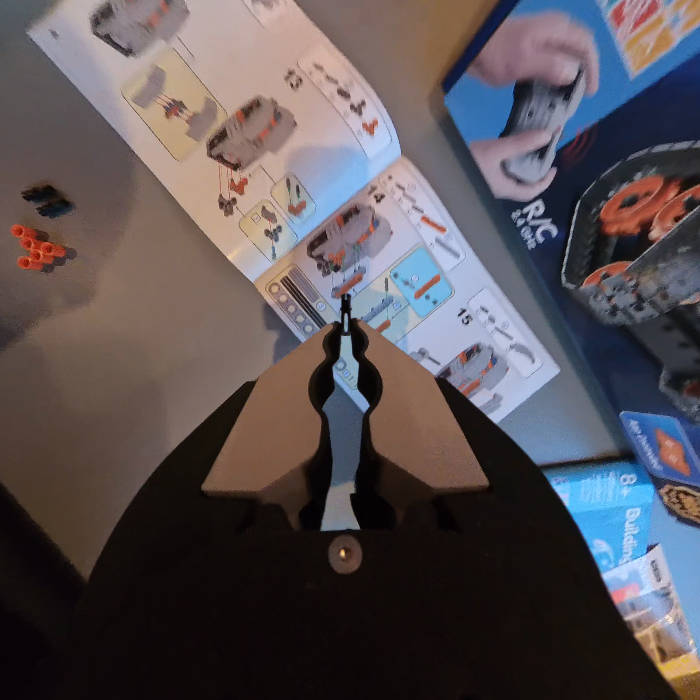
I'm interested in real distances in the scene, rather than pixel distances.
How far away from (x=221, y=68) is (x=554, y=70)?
173mm

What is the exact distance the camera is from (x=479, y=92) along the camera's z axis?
148mm

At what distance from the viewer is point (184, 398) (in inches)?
7.79

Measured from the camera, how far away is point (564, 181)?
14.2cm

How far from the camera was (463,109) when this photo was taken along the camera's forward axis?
158 mm

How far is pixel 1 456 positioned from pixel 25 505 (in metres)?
0.037

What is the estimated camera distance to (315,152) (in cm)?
16.9

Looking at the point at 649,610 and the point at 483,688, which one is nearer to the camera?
the point at 483,688

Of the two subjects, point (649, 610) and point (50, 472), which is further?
point (649, 610)

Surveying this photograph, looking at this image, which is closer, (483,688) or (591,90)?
(483,688)

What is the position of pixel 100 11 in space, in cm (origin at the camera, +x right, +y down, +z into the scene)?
(-14.1, -19.1, 16.6)

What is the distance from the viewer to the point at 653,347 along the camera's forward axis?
15.3cm

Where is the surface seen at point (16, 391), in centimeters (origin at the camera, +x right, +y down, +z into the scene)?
(-21.6, 2.7, 19.0)

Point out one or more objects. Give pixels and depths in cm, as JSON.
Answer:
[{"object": "open instruction booklet", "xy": [234, 125], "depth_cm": 17.1}, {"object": "small black pin", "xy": [345, 308], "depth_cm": 14.8}]

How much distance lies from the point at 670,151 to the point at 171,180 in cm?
23.9

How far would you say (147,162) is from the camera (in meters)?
0.176

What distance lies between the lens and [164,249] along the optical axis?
0.185m

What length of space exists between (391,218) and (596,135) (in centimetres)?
9.9
